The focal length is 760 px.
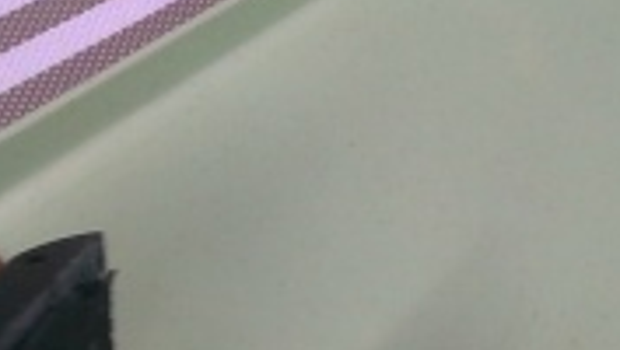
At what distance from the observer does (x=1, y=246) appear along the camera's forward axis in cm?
16.0

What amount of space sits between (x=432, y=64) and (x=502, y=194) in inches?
1.77

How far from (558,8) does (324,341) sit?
13.8 centimetres

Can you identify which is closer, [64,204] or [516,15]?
[64,204]

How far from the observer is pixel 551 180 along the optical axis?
194 millimetres

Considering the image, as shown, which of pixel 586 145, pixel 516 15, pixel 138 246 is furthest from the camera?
pixel 516 15

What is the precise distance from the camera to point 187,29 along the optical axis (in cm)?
19.0

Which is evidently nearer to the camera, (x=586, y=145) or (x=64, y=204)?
(x=64, y=204)

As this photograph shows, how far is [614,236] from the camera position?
0.19 m

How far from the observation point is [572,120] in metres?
0.21

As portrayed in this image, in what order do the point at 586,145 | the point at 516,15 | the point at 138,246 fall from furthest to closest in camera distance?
the point at 516,15, the point at 586,145, the point at 138,246

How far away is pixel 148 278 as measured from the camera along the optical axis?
0.16 metres

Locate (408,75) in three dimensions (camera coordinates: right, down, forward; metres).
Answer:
(0.027, -0.027, 0.209)

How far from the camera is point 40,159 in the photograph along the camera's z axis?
0.17m

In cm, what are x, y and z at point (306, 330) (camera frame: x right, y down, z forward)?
(-0.1, 3.3, 15.8)

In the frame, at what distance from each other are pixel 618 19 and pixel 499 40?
4.5cm

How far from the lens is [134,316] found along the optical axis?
15.5cm

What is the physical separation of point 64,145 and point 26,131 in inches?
0.41

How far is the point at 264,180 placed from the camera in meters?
0.18

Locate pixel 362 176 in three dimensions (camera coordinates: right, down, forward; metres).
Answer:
(0.013, 0.001, 0.186)

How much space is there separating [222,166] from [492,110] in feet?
0.25
